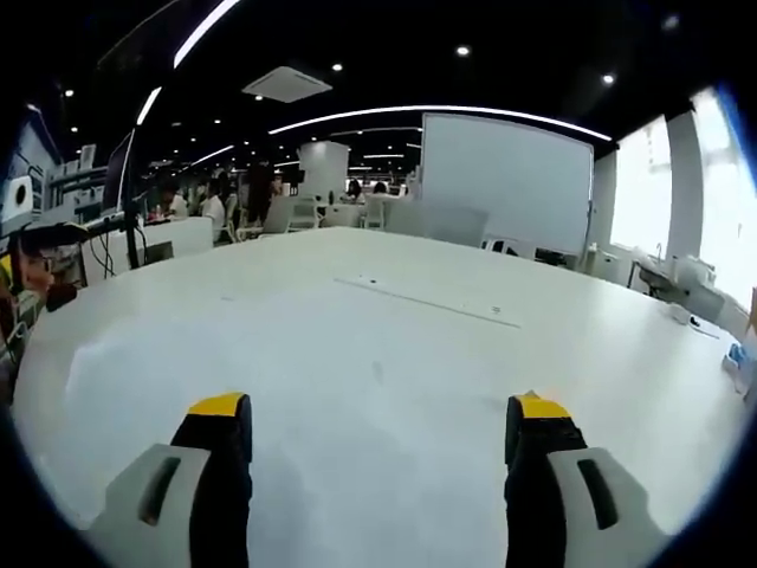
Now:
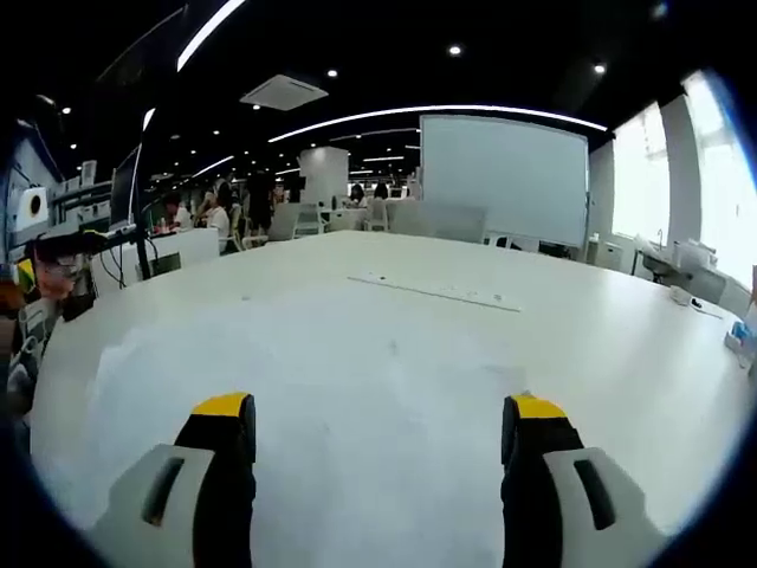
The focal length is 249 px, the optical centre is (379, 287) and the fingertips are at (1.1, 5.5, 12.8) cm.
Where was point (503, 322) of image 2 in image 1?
[500, 338]
